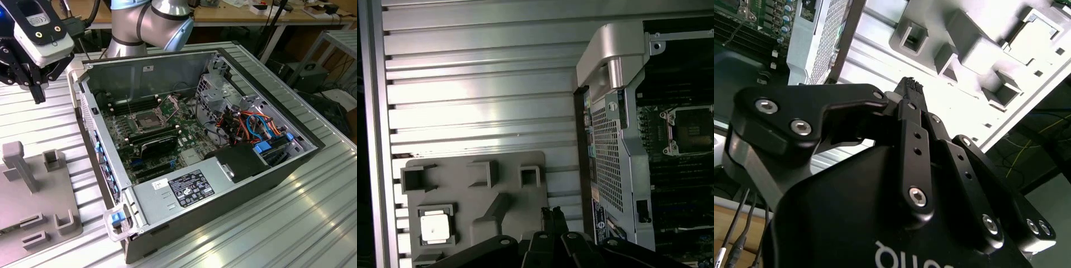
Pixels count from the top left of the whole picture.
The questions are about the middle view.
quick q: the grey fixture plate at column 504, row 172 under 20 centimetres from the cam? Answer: No.
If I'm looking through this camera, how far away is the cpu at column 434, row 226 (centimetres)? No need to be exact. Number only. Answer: 34
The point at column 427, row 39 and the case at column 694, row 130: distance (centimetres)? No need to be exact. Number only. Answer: 44
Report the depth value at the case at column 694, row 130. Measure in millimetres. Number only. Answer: 351
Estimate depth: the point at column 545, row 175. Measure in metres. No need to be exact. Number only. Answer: 0.37
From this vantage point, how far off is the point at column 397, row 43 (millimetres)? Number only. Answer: 377
